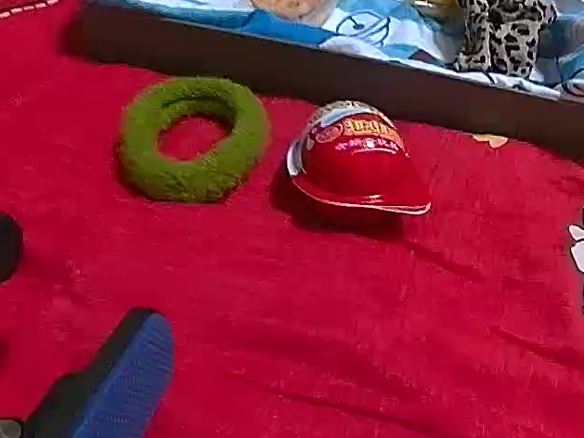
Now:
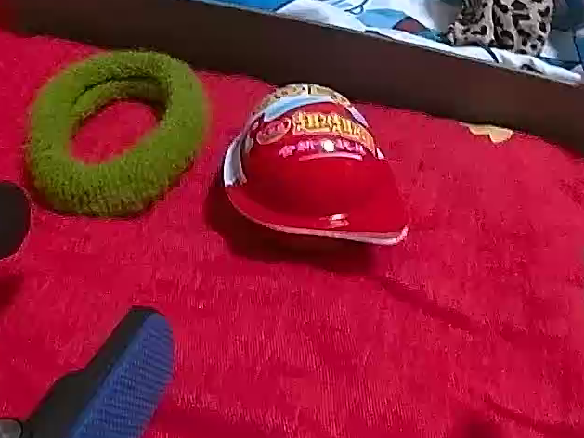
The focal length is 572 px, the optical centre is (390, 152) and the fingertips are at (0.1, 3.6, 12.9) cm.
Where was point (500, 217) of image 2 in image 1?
[499, 202]
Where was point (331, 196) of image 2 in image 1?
[372, 180]
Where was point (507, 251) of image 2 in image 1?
[505, 226]
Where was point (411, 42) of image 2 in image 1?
[425, 69]
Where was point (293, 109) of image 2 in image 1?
[343, 117]
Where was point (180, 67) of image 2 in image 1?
[242, 89]
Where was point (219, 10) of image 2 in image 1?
[272, 44]
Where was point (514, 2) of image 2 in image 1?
[507, 35]
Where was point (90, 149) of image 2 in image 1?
[176, 152]
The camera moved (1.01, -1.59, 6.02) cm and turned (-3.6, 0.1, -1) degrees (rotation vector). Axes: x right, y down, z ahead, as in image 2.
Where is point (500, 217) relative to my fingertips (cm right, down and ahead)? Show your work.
In image 1: (499, 202)
Lens distortion: small
Corrected for the turn = (499, 202) rotated by (3.6, -0.1, 1) degrees = (497, 168)
Parallax in y = 168 - 217 = -49 px
Pixels from centre = 168 - 152 = 16 px
Depth = (focal length * move down - pixels from centre * move ahead) / parallax = (572 * (-1.59) - 16 * 6.02) / (-49) = (-909.48 - 96.32) / (-49) = -1005.8 / (-49) = 20.5 cm
Right of the camera = (x - centre x) * depth / focal length = (500 - 390) * 20.5 / 572 = 3.9 cm
Down from the camera = (y - centre y) * depth / focal length = (217 - 152) * 20.5 / 572 = 2.3 cm
From the fingertips = (right, down, depth) - fingertips = (3.9, 2.3, 20.5) - (0.1, 3.6, 12.9) = (3.8, -1.3, 7.6) cm
Between the fingers? no
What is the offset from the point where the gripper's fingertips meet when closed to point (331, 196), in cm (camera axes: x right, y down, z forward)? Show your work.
In image 1: (372, 180)
Lens distortion: small
Corrected for the turn = (372, 180) rotated by (3.6, -0.1, 1) degrees = (371, 144)
Parallax in y = 144 - 196 = -52 px
Pixels from centre = 144 - 152 = -8 px
Depth = (focal length * move down - pixels from centre * move ahead) / parallax = (572 * (-1.59) - (-8) * 6.02) / (-52) = (-909.48 - (-48.16)) / (-52) = -861.32 / (-52) = 16.6 cm
Right of the camera = (x - centre x) * depth / focal length = (331 - 390) * 16.6 / 572 = -1.7 cm
Down from the camera = (y - centre y) * depth / focal length = (196 - 152) * 16.6 / 572 = 1.3 cm
From the fingertips = (right, down, depth) - fingertips = (-1.7, 1.3, 16.6) - (0.1, 3.6, 12.9) = (-1.8, -2.3, 3.7) cm
Between the fingers? no
